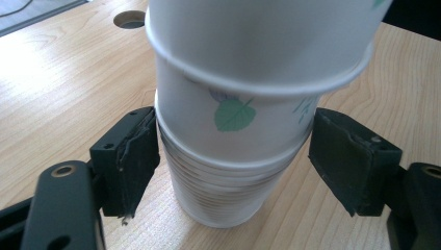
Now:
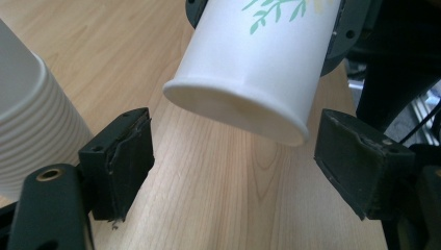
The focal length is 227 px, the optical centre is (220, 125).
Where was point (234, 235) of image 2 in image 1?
out of view
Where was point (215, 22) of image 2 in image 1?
moved
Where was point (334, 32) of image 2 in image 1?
moved
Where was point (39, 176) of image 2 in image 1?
on the gripper
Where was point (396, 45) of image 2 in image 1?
out of view
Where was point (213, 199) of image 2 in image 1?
out of view
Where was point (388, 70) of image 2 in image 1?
out of view
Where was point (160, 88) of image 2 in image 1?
hidden
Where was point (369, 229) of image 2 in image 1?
out of view
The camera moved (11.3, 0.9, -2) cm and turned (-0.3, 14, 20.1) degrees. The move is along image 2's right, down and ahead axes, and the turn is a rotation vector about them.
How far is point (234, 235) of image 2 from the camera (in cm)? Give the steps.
Match in image 1: out of view, so can't triangulate
Depth by eye ≈ 17.3 cm
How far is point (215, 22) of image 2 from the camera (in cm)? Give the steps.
Match in image 1: it moved, so can't triangulate
Depth by eye ≈ 8.1 cm
